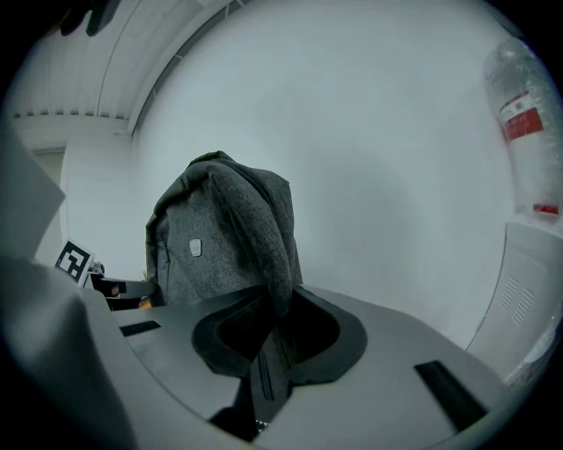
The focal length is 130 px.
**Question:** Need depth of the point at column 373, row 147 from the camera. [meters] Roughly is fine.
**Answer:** 0.29

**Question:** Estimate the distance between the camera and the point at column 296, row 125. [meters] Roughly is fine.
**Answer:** 0.36

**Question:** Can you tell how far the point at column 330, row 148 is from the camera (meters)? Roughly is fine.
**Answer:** 0.34

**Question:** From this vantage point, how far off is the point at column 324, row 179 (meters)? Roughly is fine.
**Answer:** 0.36

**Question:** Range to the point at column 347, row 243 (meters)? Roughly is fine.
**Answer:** 0.36

